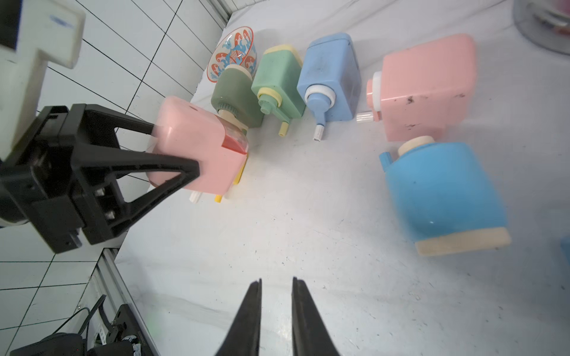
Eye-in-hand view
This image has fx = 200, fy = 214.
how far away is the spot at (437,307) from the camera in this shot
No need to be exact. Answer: about 172 mm
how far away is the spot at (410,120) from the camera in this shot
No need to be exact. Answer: about 185 mm
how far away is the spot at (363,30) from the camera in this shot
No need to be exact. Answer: about 309 mm
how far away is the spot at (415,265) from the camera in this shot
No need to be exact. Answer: about 188 mm
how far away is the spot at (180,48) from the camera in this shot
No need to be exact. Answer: about 556 mm
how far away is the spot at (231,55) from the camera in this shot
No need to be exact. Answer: about 432 mm
